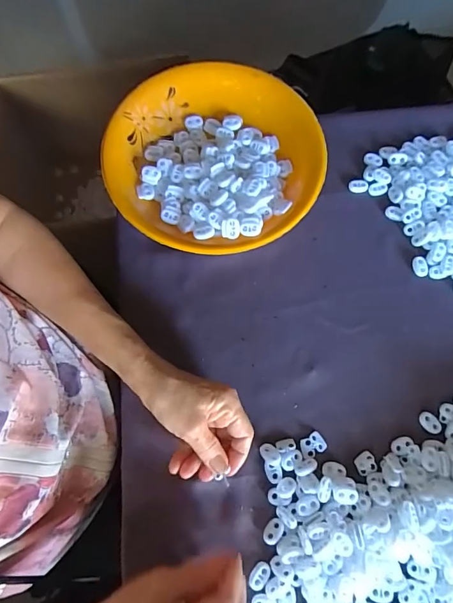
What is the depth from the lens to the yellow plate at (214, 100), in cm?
44.5
